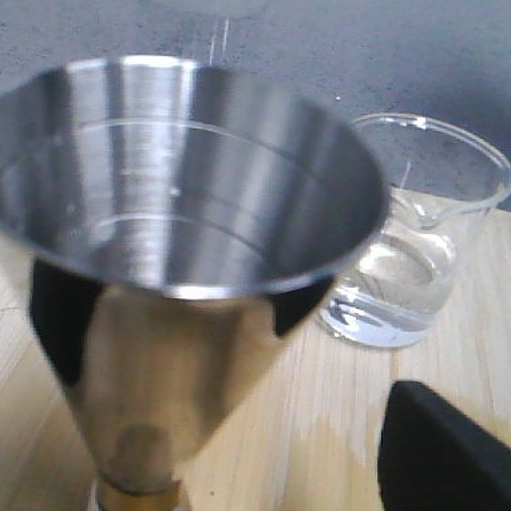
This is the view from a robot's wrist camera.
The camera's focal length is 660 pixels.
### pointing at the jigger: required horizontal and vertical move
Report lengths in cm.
left by 0.1 cm; up by 4.2 cm

